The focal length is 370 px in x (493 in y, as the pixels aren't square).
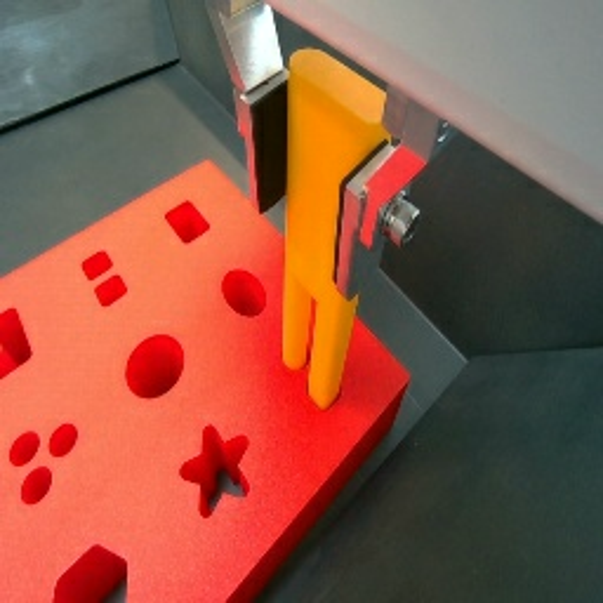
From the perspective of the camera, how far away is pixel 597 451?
163mm

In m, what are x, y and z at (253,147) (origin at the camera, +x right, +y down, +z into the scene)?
(-0.016, -0.044, 0.139)

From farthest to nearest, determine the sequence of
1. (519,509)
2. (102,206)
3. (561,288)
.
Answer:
(102,206)
(561,288)
(519,509)

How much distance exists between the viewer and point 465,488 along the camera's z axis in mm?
189

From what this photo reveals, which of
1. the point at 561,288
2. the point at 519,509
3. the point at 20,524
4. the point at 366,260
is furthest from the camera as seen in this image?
the point at 561,288

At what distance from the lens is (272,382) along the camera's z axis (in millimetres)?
225

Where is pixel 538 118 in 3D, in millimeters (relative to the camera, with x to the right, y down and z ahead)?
(42, -24, 63)

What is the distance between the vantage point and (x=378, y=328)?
1.012ft

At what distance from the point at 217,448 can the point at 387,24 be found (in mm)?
193

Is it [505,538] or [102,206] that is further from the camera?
[102,206]

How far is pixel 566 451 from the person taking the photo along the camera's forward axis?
0.562 ft

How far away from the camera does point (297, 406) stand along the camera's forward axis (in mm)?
218

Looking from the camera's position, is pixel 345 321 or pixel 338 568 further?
pixel 338 568

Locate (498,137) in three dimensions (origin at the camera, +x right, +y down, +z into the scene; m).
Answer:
(0.038, -0.023, 0.068)

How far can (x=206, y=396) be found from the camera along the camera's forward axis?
21.9cm

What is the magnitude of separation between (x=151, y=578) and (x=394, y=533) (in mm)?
121

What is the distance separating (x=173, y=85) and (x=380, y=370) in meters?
0.432

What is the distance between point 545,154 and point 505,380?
0.687 feet

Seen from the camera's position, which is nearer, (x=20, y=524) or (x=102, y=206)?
(x=20, y=524)

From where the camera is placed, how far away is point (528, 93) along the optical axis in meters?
0.063

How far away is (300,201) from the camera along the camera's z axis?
0.506ft

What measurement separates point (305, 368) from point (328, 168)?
0.118 m

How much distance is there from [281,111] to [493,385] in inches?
7.82
